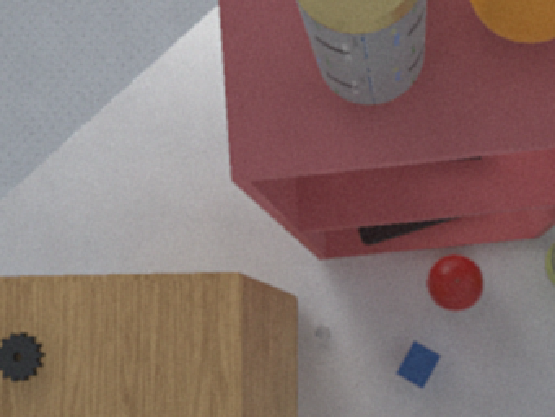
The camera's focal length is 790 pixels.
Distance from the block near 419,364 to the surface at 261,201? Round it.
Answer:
Straight line: 42cm.
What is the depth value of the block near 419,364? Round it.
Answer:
About 90cm from the camera.
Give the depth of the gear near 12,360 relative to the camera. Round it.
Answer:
It's roughly 66cm from the lens.
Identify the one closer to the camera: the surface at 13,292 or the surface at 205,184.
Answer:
I'd say the surface at 13,292.
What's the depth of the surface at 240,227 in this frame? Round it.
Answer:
It's 99cm away.
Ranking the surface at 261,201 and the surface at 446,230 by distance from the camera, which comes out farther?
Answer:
The surface at 446,230, by depth.
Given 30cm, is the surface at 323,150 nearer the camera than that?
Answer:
no
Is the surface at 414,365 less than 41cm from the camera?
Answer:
no
